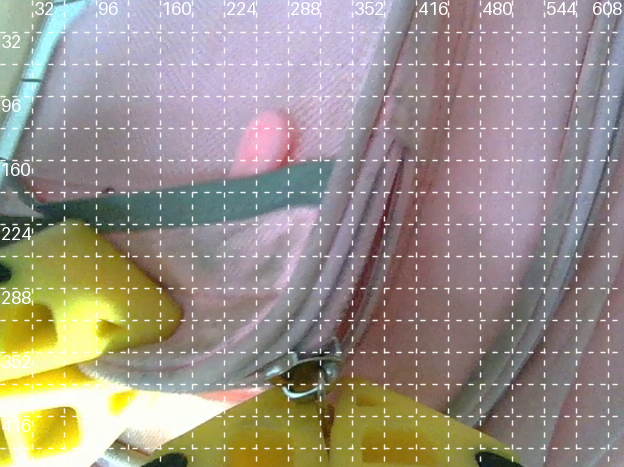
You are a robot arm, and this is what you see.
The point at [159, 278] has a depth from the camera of 4.5 inches.
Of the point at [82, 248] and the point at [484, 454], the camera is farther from the point at [82, 248].
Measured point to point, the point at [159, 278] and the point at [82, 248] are 0.7 inches apart.
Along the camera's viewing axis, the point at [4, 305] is 3.5 inches out.
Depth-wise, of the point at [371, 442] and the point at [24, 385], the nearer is the point at [371, 442].
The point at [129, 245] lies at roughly 4.7 inches from the camera.
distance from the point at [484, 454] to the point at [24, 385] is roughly 3.5 inches
